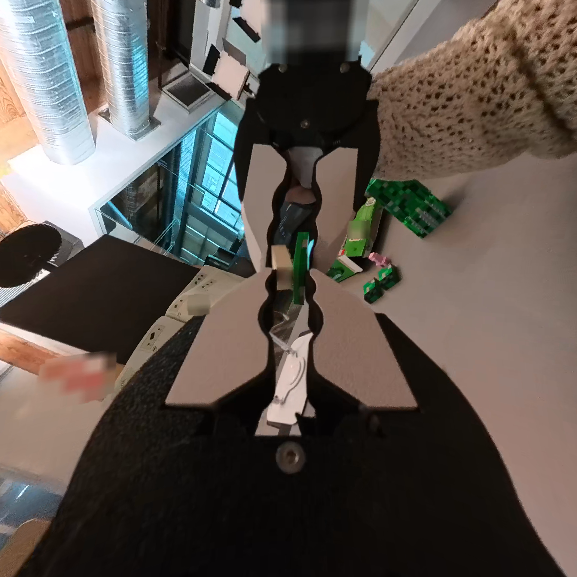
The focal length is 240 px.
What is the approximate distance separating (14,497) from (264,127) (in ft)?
14.344

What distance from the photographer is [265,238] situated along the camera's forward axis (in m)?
0.162

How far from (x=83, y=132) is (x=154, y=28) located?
1807 millimetres

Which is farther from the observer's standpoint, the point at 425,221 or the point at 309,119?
the point at 425,221

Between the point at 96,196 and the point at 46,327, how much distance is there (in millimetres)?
2759

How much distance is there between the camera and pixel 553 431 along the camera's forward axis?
0.191 m

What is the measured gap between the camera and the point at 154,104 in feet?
10.531

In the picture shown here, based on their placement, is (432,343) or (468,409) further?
(432,343)

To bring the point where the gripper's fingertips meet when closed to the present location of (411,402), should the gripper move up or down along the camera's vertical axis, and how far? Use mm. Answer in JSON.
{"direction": "down", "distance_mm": 39}

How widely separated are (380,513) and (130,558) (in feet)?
0.134

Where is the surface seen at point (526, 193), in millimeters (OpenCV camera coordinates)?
(322, -128, 328)

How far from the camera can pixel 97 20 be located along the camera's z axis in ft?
6.589

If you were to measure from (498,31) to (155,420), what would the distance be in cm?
31.4

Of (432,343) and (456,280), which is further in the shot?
(456,280)

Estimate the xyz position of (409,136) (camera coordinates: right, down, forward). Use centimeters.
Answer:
(10.6, -13.3, 21.1)

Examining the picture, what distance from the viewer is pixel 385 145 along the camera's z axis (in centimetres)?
21.8

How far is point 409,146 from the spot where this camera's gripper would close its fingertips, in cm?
17.5

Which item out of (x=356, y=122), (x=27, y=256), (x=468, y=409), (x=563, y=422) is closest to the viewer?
(x=468, y=409)

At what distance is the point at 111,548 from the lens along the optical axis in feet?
0.126

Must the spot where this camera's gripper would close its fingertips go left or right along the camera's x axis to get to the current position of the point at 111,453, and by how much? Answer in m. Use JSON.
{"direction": "left", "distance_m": 0.039}

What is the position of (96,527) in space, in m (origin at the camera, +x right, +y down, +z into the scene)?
(-0.032, 0.040, 0.041)

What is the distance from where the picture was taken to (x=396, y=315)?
41.5 centimetres

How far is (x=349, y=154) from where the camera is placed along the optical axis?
0.156 meters

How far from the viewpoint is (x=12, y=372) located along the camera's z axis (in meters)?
2.770

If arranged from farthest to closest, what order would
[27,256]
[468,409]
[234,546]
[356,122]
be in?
1. [27,256]
2. [356,122]
3. [468,409]
4. [234,546]

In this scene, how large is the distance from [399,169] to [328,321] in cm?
21.3

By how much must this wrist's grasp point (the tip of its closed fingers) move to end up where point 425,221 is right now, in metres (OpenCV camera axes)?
(0.254, -0.114, 0.305)
